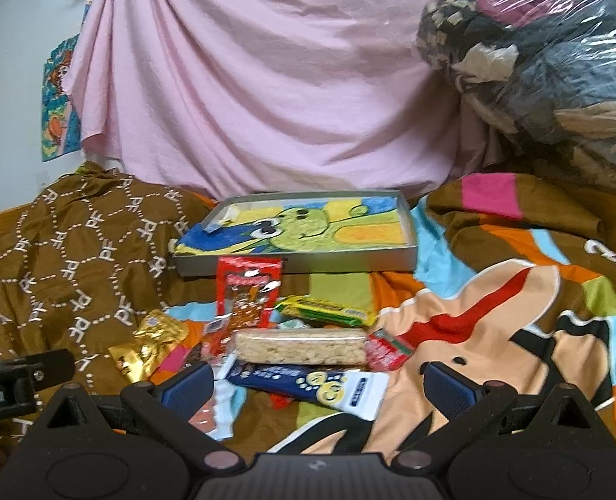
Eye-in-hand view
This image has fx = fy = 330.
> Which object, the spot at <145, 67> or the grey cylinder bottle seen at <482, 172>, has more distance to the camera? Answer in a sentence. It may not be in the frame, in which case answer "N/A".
N/A
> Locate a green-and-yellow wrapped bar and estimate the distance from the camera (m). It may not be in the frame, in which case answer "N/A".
<325, 312>, 0.35 meters
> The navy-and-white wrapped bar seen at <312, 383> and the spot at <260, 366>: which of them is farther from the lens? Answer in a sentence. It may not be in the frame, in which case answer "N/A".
My answer is the spot at <260, 366>.
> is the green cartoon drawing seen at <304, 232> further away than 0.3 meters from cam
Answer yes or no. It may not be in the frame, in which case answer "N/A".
Yes
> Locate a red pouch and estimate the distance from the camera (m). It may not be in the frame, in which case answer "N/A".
<247, 294>, 0.39 meters
